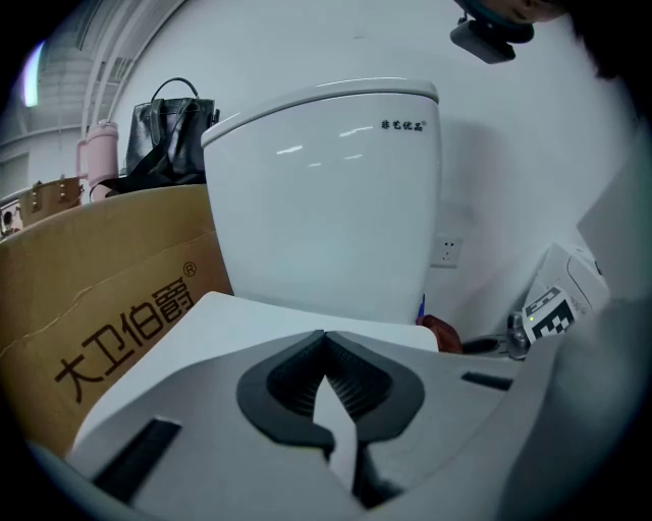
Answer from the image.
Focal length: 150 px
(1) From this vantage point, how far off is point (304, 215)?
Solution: around 7.3 in
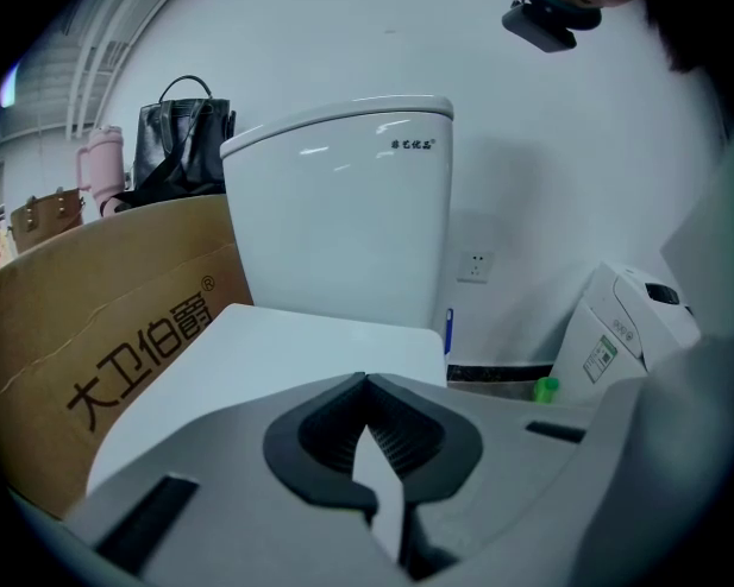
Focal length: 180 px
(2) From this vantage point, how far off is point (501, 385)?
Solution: around 22.7 in
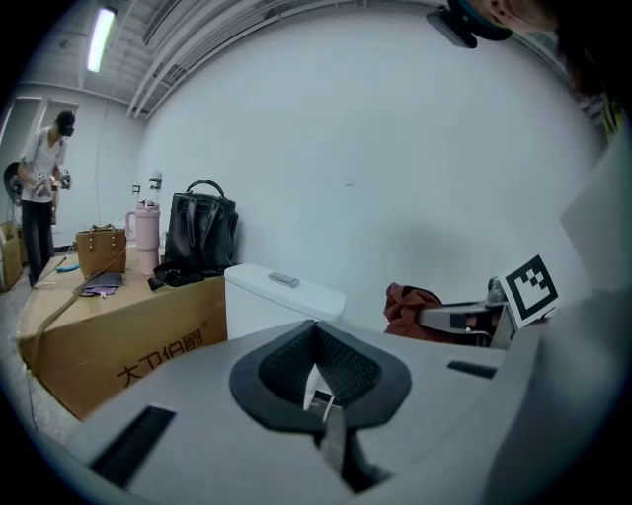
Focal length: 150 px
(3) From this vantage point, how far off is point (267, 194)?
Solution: around 22.7 in
